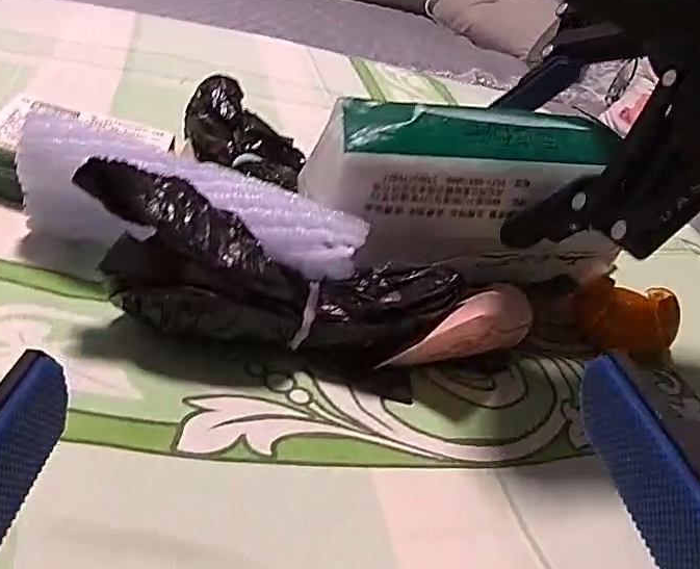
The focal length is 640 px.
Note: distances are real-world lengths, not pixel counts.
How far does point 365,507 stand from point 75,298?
0.465 feet

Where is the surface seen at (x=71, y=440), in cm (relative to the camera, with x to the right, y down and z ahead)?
(-8.9, 5.4, 19.1)

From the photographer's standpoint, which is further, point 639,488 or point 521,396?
point 521,396

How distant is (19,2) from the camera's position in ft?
1.716

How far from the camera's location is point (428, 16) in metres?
1.959

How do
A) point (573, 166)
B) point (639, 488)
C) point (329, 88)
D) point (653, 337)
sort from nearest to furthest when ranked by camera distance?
point (639, 488)
point (573, 166)
point (653, 337)
point (329, 88)

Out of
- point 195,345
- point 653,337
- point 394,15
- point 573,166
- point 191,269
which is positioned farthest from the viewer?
point 394,15

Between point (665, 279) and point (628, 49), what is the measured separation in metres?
0.216

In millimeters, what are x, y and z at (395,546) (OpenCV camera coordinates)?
(15, 87, 199)

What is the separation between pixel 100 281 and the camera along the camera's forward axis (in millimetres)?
261

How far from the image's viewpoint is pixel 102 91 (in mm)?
416

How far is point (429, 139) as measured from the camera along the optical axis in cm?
26.3

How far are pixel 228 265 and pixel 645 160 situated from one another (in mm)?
164

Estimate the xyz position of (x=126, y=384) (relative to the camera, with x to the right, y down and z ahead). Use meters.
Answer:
(-0.080, 0.038, 0.220)

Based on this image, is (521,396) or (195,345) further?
(521,396)

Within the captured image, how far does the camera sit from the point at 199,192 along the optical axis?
22.2cm

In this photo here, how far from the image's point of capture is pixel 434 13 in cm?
192.8

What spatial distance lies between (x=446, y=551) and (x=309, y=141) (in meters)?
0.317

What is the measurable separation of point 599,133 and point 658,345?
127 millimetres

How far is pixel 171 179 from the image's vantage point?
0.709 feet

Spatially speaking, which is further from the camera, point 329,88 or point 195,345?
point 329,88

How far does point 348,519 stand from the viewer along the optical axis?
20.4 cm

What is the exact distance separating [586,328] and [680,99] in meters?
0.158
